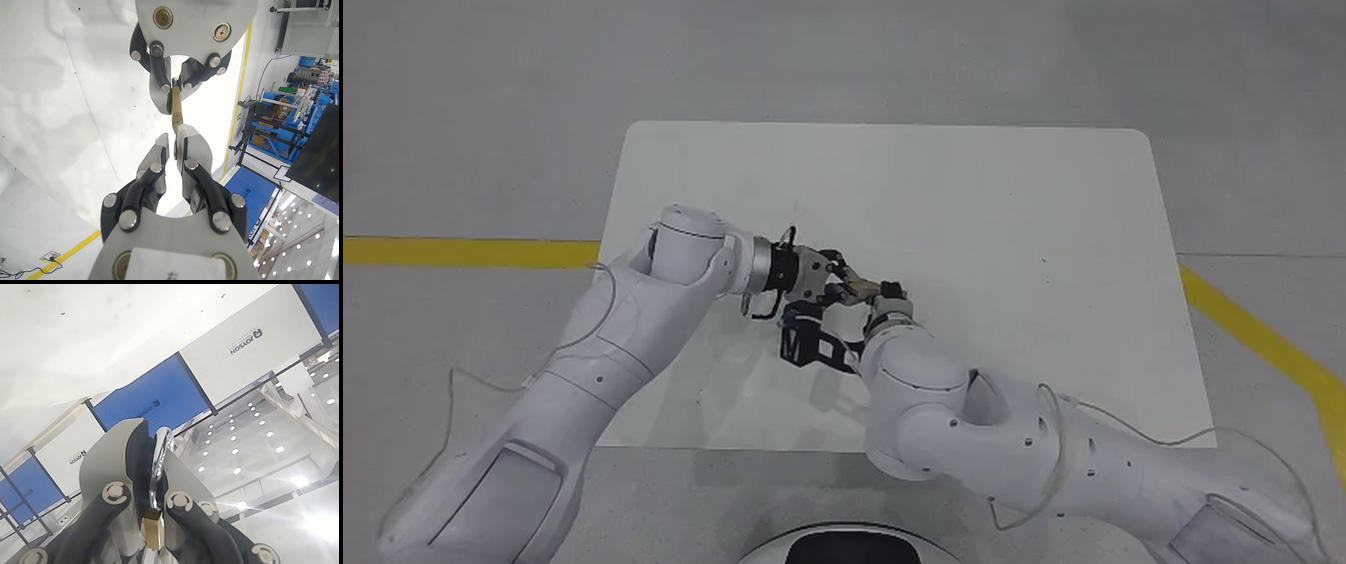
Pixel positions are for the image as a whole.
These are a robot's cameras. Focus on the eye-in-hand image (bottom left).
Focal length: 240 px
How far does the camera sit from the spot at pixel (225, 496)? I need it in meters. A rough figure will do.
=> ~6.0 m.
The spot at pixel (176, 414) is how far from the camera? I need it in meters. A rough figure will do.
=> ~3.4 m.
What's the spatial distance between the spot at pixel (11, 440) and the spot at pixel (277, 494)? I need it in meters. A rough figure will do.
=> ~5.5 m.
